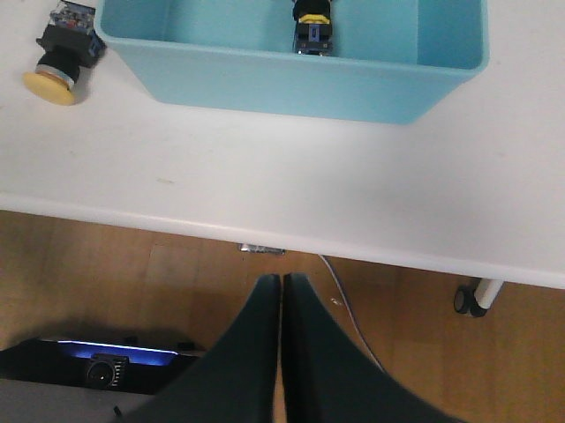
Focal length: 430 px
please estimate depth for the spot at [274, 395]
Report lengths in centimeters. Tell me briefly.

It's about 6 cm away.

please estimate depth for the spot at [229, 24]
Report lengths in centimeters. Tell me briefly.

It's about 37 cm away.

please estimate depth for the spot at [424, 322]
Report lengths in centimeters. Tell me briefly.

It's about 110 cm away.

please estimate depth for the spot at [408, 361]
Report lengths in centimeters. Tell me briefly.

It's about 107 cm away.

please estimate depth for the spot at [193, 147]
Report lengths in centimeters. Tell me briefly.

It's about 35 cm away.

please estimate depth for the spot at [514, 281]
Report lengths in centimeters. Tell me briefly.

It's about 34 cm away.

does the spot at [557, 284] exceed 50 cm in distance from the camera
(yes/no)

No.

